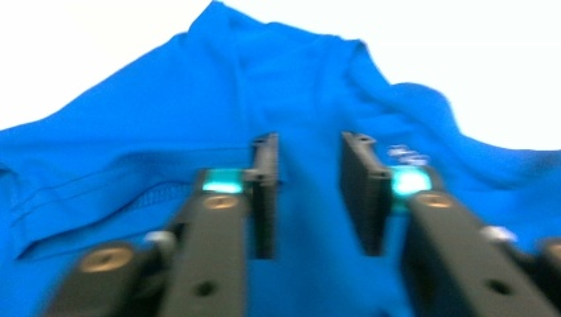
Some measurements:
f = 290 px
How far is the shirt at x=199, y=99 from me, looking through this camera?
About 15.4 cm

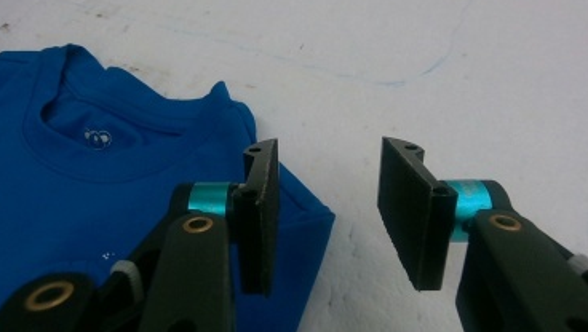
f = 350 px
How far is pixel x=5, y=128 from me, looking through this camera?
About 19.0 cm

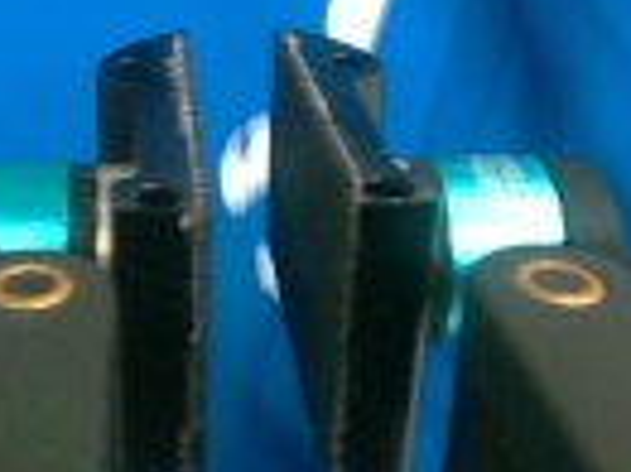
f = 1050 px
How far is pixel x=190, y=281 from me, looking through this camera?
About 8.3 cm

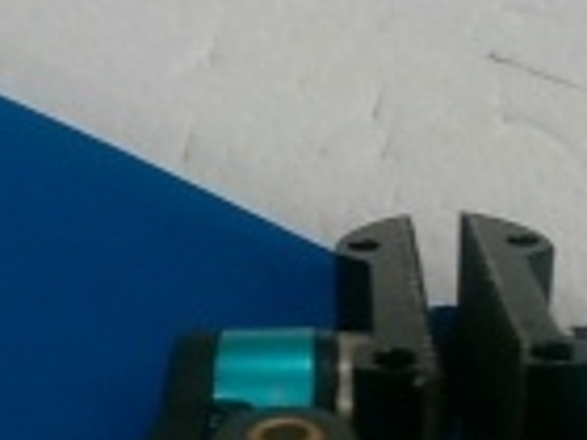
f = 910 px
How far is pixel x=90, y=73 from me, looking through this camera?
About 14.7 cm

